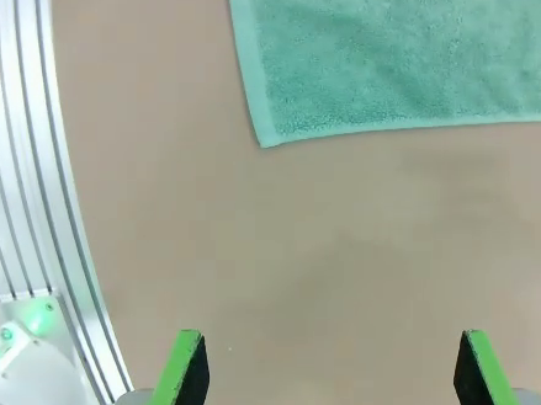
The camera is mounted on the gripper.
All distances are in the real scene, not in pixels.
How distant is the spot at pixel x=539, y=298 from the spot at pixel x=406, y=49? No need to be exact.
The distance is about 29 cm.
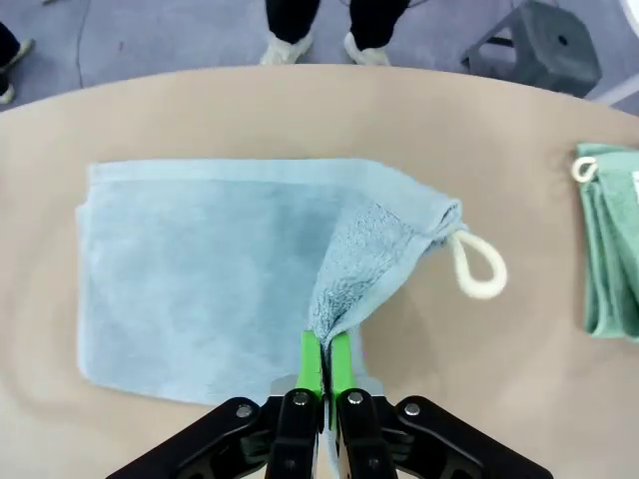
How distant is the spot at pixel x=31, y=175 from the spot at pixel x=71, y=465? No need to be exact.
The distance is about 31 cm.
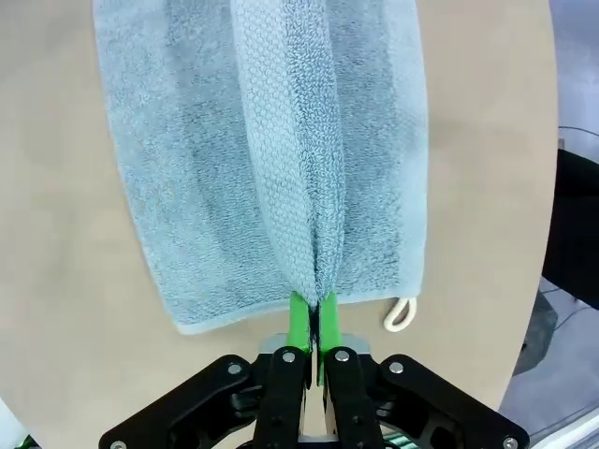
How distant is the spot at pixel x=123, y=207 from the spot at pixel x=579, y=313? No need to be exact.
The distance is about 208 cm.
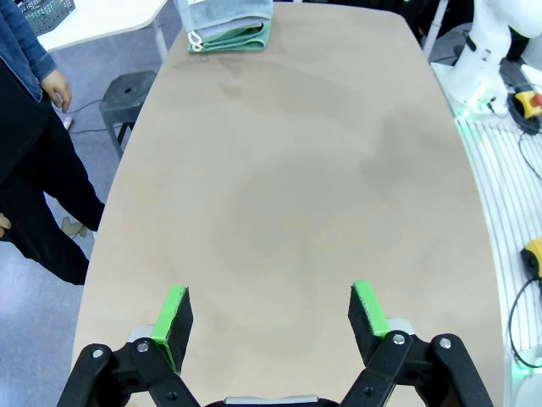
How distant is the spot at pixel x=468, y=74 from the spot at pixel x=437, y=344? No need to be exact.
The distance is about 82 cm.
